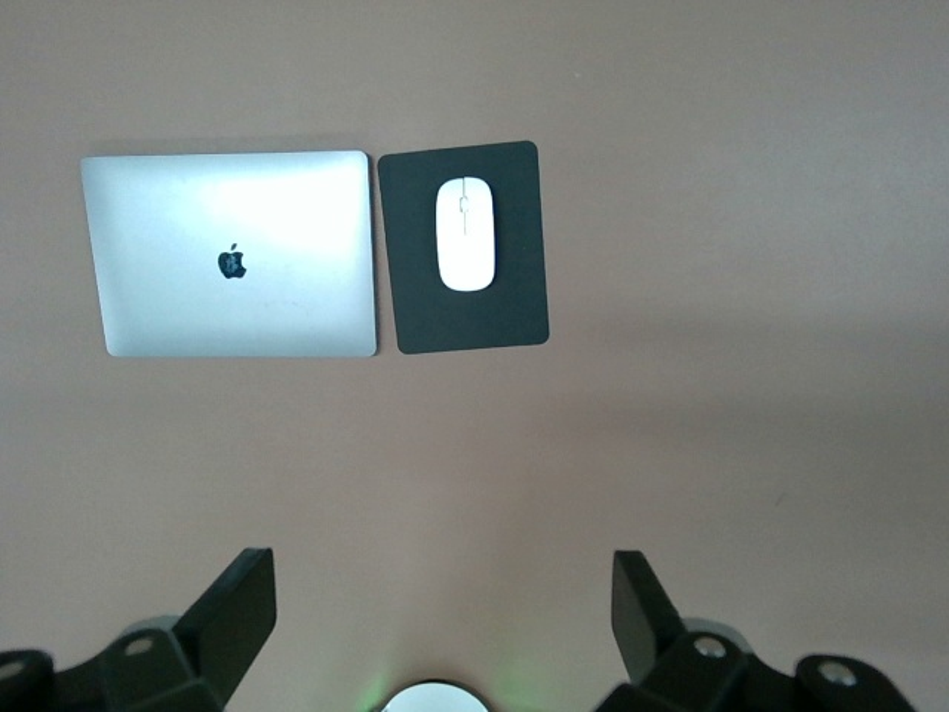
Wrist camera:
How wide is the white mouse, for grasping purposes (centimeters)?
About 6.0 cm.

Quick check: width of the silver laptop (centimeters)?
About 20.9 cm.

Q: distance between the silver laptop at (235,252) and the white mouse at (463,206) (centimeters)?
About 24.6 cm.

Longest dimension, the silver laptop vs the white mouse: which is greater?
The silver laptop.

